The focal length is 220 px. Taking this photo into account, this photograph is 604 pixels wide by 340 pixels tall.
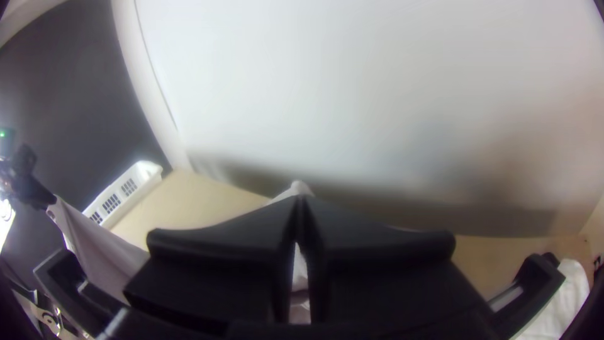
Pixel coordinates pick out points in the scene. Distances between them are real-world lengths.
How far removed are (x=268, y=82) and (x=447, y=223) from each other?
61.8 cm

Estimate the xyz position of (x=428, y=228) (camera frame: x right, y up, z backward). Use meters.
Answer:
(0.363, -0.242, -0.515)

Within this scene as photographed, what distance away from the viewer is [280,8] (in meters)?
0.40

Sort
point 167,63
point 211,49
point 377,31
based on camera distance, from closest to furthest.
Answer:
point 377,31 < point 211,49 < point 167,63

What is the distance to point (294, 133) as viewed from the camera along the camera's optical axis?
588 mm

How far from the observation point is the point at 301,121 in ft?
1.80

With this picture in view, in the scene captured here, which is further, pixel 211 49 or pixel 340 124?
pixel 211 49

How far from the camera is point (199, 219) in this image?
0.44 meters

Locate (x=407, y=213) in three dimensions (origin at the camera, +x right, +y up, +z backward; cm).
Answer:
(29.1, -19.2, -52.8)

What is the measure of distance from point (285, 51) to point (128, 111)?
1464mm

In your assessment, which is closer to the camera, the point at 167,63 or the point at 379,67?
the point at 379,67

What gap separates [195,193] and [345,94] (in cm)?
46.3

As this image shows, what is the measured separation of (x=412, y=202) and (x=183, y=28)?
35.80 inches

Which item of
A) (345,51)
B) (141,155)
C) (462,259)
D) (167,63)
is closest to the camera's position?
(462,259)

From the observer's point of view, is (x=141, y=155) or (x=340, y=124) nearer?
(x=340, y=124)

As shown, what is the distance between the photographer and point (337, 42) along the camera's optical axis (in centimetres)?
39.0

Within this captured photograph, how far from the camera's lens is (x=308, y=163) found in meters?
0.62

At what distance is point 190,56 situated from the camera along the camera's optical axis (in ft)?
2.14

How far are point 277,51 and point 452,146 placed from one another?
0.44 m

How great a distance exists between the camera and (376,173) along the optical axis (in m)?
0.51

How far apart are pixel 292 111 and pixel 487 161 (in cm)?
48.6

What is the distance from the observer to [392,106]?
404 mm

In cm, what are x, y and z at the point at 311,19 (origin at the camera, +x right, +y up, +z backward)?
(1.9, 25.3, -38.8)
